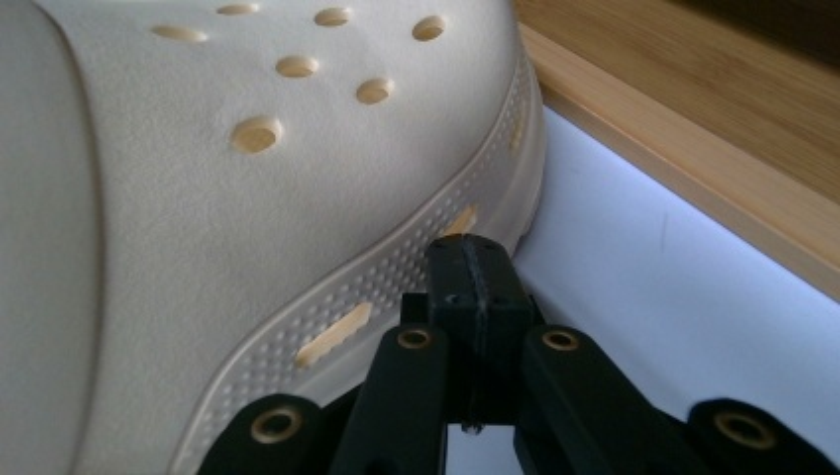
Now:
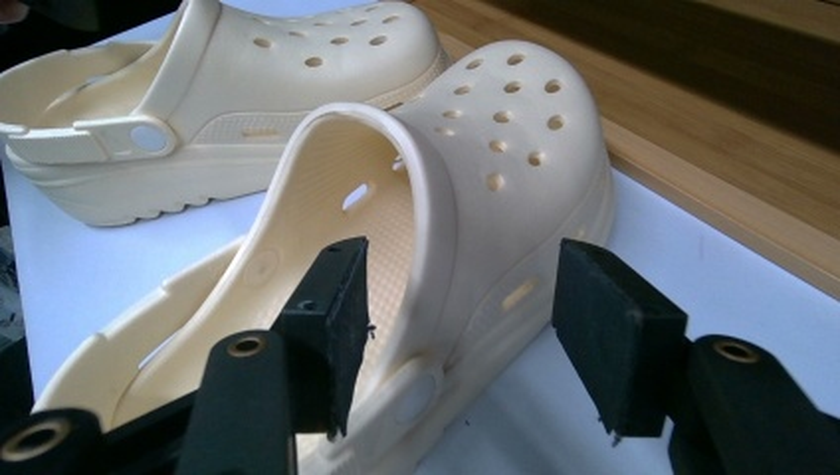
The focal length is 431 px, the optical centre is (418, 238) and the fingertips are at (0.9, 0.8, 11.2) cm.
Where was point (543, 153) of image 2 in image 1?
[394, 80]
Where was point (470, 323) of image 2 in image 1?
[212, 394]
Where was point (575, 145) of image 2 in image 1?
[460, 66]
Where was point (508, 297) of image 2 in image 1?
[312, 340]
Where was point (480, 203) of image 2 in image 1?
[194, 180]
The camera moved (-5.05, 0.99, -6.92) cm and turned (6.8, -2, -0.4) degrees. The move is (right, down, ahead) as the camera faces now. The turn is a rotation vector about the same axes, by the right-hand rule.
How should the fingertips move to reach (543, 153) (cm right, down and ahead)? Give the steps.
In image 1: (394, 80)
Lens distortion: small
Without the rotation = (394, 80) rotated by (-6.8, 2, 0.4) degrees = (411, 136)
Shift in x = 411 - 543 = -132 px
Pixels from centre = 411 - 418 = -7 px
Depth = (focal length × move right - pixels from centre × move ahead) / shift = (431 × (-5.05) - (-7) × (-6.92)) / (-132) = (-2176.55 - 48.44) / (-132) = -2224.99 / (-132) = 16.9 cm
Right of the camera = (x - centre x) × depth / focal length = (543 - 418) × 16.9 / 431 = 4.9 cm
Down from the camera = (y - centre y) × depth / focal length = (153 - 238) × 16.9 / 431 = -3.3 cm
Offset = (right, down, depth) - fingertips = (4.9, -3.3, 16.9) - (0.9, 0.8, 11.2) = (4.0, -4.1, 5.7) cm
Is that point where the fingertips would close? no
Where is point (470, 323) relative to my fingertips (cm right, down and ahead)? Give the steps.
In image 1: (212, 394)
Lens distortion: small
Without the rotation = (212, 394) rotated by (-6.8, 2, 0.4) degrees = (219, 450)
Shift in x = 219 - 470 = -251 px
Pixels from centre = 219 - 418 = -199 px
Depth = (focal length × move right - pixels from centre × move ahead) / shift = (431 × (-5.05) - (-199) × (-6.92)) / (-251) = (-2176.55 - 1377.08) / (-251) = -3553.63 / (-251) = 14.2 cm
Right of the camera = (x - centre x) × depth / focal length = (470 - 418) × 14.2 / 431 = 1.7 cm
Down from the camera = (y - centre y) × depth / focal length = (323 - 238) × 14.2 / 431 = 2.8 cm
Offset = (right, down, depth) - fingertips = (1.7, 2.8, 14.2) - (0.9, 0.8, 11.2) = (0.8, 2.0, 3.0) cm
Is that point where the fingertips would close? no
